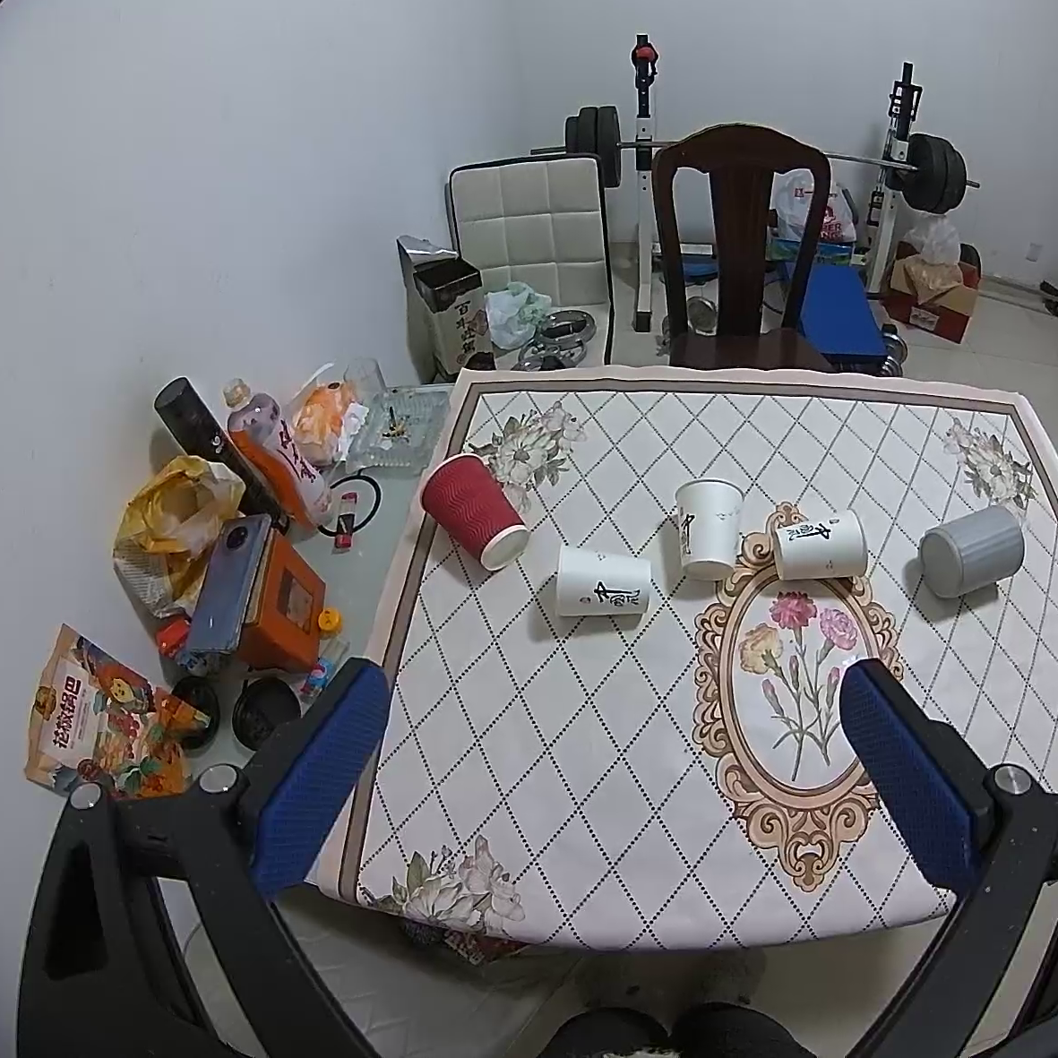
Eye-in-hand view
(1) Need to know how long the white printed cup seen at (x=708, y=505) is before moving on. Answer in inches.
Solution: It comes to about 4.1 in.
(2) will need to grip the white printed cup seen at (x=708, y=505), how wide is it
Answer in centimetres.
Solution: My estimate is 6.4 cm.
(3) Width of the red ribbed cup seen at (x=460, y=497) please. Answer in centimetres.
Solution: About 7.5 cm, judging by the image.
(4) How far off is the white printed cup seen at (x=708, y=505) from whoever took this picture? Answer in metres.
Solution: It's 0.558 m away.
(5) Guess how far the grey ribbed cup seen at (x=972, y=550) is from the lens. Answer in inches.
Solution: Roughly 19.0 in from the viewpoint.
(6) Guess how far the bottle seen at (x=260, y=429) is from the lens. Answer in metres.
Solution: 0.522 m, roughly.
